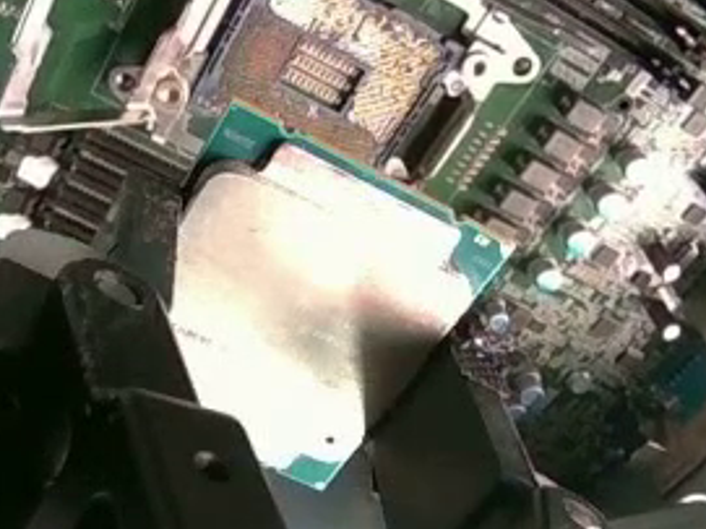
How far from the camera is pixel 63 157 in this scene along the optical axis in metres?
0.291

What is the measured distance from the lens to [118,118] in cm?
28.7

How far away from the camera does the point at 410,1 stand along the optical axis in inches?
11.21

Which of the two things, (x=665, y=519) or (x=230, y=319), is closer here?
(x=230, y=319)

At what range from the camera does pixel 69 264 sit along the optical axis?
0.383ft

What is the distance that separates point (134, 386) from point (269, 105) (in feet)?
0.673

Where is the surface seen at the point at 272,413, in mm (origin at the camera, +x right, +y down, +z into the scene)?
(-12, 22, 152)

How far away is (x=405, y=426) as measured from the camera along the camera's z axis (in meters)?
0.151

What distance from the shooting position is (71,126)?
0.280 metres

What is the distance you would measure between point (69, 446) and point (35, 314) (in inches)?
0.75

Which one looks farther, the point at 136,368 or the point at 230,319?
the point at 230,319

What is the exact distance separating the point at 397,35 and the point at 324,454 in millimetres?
159

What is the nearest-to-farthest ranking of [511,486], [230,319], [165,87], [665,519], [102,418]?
[102,418]
[511,486]
[230,319]
[165,87]
[665,519]

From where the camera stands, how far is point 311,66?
290 millimetres

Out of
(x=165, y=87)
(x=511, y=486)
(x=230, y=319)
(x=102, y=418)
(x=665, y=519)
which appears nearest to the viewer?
(x=102, y=418)

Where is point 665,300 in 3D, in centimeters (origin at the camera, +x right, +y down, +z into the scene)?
(9.8, 1.2, 34.0)

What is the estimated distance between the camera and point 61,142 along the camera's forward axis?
288 mm

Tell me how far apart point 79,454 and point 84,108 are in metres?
0.214

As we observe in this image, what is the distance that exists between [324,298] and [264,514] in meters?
0.066

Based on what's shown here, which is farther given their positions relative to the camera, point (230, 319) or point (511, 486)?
point (230, 319)

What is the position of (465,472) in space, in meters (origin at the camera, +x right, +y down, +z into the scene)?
(0.014, 0.027, 0.132)

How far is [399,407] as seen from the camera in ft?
0.507

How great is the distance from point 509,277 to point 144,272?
22.0 centimetres
